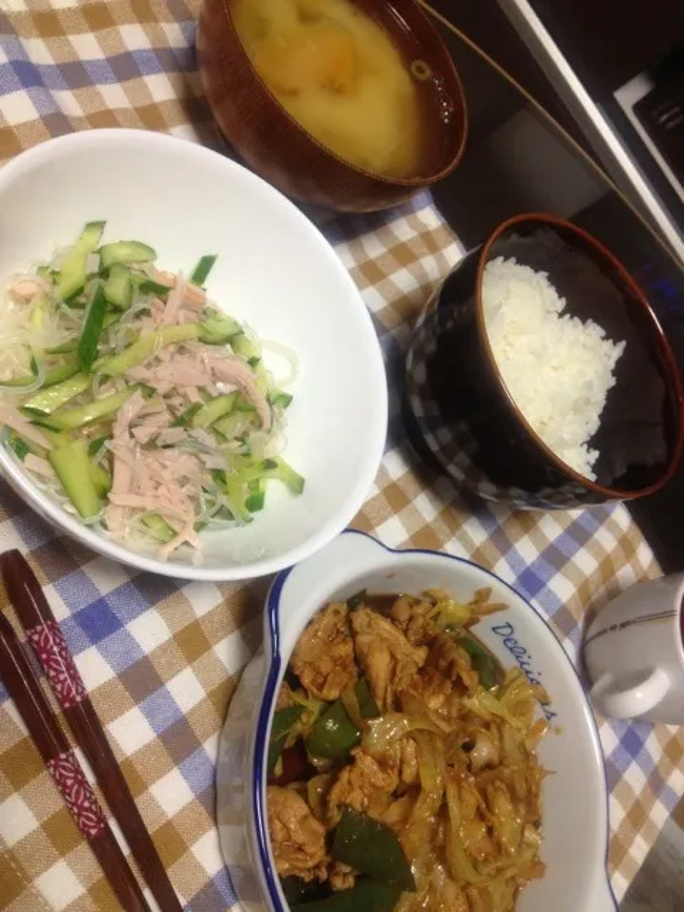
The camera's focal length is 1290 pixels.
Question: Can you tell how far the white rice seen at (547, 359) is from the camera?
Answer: 62.9 cm

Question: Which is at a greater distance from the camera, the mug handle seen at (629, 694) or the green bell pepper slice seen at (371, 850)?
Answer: the mug handle

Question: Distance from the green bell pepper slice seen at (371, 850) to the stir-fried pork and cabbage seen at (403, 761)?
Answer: 4.2 cm

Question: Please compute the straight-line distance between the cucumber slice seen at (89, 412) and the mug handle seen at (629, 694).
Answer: 28.2 cm

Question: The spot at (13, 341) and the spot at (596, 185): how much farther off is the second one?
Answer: 20.4 cm

